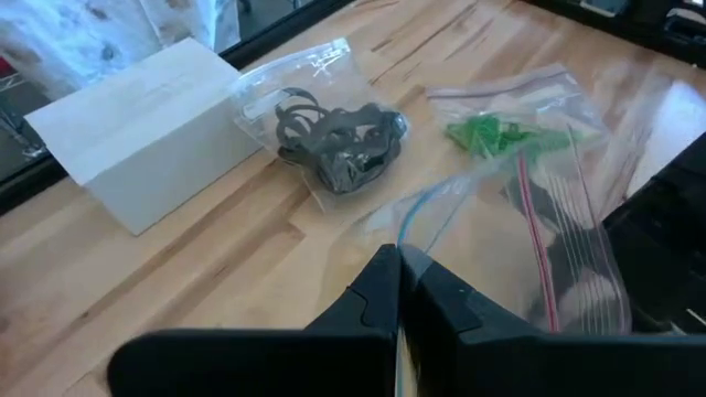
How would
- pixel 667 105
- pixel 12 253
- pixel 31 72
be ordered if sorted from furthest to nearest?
pixel 31 72 → pixel 667 105 → pixel 12 253

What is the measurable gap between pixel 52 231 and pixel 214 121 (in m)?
0.18

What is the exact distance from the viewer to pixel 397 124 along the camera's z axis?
13.34 inches

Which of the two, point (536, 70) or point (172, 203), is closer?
point (172, 203)

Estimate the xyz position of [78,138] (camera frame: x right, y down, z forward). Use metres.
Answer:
(-0.216, -0.050, 0.275)

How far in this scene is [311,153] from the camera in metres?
0.31

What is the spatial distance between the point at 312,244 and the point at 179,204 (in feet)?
0.44

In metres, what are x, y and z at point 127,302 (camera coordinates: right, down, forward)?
(-0.185, 0.081, 0.285)

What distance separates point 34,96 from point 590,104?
143.9 cm

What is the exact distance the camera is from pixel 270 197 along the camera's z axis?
34.6 centimetres

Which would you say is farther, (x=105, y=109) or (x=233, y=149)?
(x=233, y=149)

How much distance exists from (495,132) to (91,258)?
402 mm

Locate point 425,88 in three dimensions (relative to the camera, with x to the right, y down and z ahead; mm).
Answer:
(85, -140, 440)

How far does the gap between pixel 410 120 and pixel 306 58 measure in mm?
133

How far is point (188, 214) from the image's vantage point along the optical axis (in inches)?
13.11

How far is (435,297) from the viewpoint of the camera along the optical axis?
0.233ft

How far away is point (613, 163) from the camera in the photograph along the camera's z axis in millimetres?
379

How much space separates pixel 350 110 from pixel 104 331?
0.908 feet

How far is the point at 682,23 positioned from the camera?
47.9cm

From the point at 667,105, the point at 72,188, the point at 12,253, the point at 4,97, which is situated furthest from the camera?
the point at 4,97

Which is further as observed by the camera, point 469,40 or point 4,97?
point 4,97

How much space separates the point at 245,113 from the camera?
318 millimetres

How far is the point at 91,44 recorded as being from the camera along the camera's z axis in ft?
3.67
